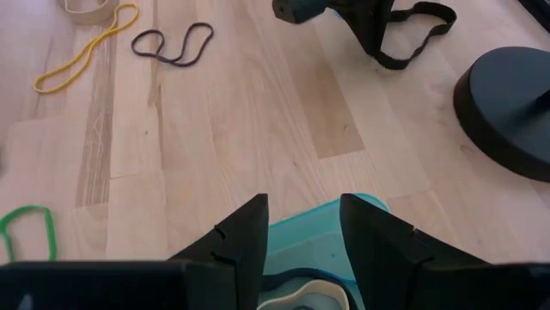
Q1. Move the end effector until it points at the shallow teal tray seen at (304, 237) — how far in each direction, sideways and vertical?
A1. Right 0.5 in / down 3.4 in.

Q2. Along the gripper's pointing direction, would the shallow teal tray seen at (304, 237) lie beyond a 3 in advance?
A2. Yes.

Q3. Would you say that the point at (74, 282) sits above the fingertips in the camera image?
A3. No.

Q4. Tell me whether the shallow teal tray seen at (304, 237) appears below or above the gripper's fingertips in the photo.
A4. Below.

